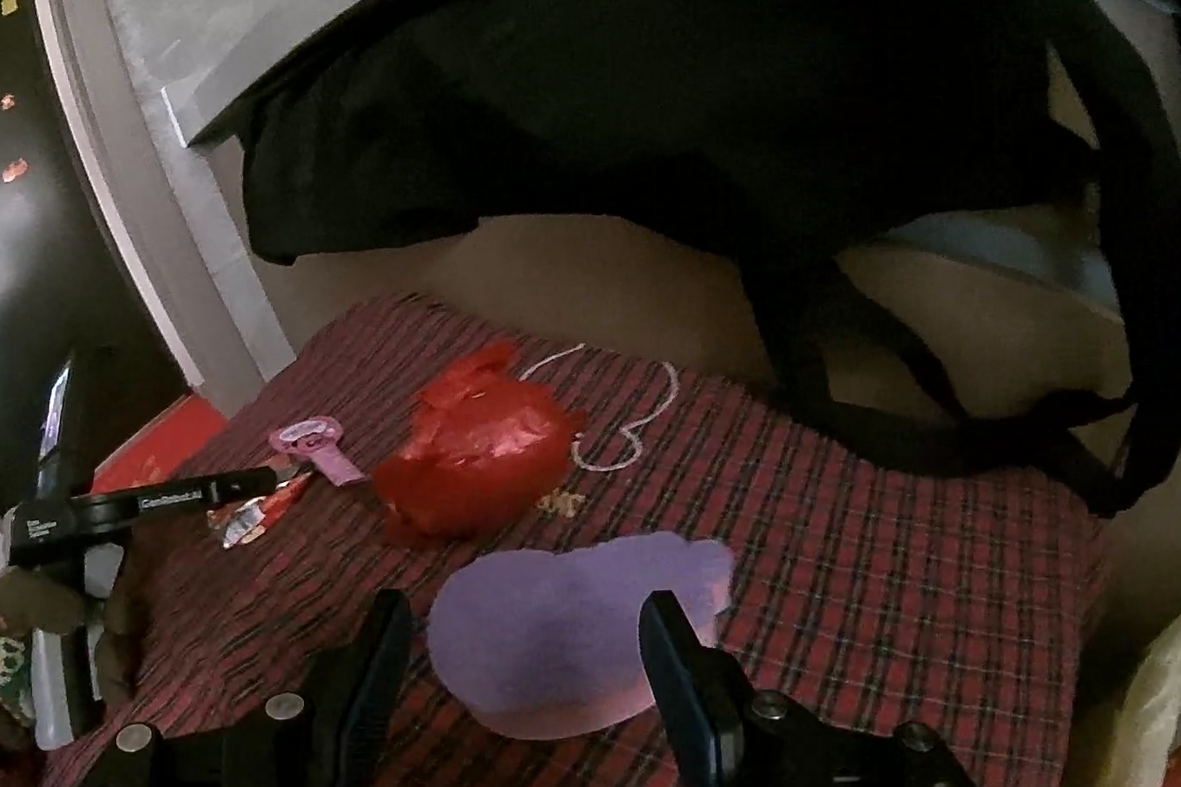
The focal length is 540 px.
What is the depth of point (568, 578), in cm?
18.5
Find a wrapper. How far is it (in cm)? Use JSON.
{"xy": [257, 513], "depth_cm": 31.0}
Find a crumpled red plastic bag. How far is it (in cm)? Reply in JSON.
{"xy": [473, 457], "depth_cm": 21.3}
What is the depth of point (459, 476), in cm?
21.4
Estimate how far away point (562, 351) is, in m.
0.364
